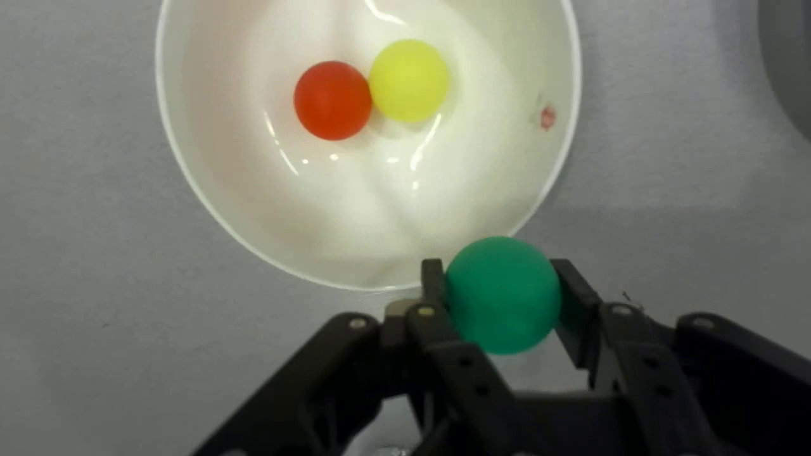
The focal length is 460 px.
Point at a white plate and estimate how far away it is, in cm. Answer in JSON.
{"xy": [362, 204], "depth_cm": 26.8}
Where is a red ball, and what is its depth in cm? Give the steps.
Position in the image: (333, 95)
Edge pixels: (323, 62), (342, 139)
Apparent size = √((342 - 323)² + (139 - 62)²) = 79 px
True size ≈ 3.8 cm
Distance = focal length · true size / apparent size = 460 · 3.8 / 79 = 22.1 cm
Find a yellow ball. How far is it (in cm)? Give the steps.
Position in the image: (409, 78)
Edge pixels: (397, 119), (421, 41)
Apparent size = √((421 - 397)² + (119 - 41)²) = 82 px
True size ≈ 3.8 cm
Distance = focal length · true size / apparent size = 460 · 3.8 / 82 = 21.3 cm
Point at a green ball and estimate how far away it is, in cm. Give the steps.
Position in the image: (502, 280)
Edge pixels: (499, 237), (509, 353)
Apparent size = √((509 - 499)² + (353 - 237)²) = 116 px
True size ≈ 3.8 cm
Distance = focal length · true size / apparent size = 460 · 3.8 / 116 = 15.1 cm
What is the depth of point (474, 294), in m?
0.147
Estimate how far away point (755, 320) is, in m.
0.289
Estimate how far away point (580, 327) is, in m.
0.136
